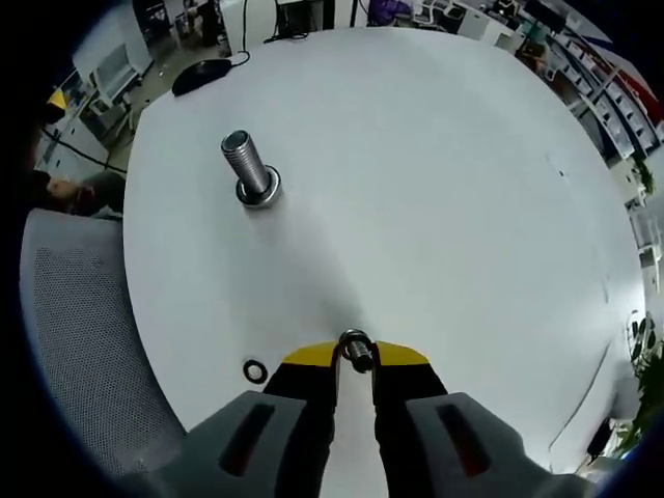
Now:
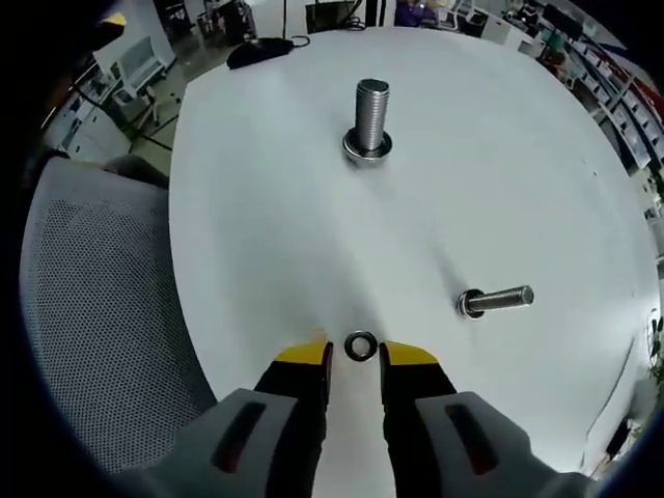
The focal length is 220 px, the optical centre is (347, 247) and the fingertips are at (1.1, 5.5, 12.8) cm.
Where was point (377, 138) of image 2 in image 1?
[262, 182]
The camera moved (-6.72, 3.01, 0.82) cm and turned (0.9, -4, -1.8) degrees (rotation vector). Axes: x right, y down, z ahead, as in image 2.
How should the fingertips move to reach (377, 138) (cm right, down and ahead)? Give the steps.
In image 1: (262, 182)
Lens distortion: too large to triangulate
Depth ≈ 13.5 cm
Right of the camera ≈ 2.0 cm
Down from the camera ≈ -7.4 cm
From the fingertips = (right, down, depth) - fingertips = (2.0, -7.4, 13.5) - (1.1, 5.5, 12.8) = (0.9, -12.9, 0.7) cm
If I closed now, would that point be between the fingertips? no
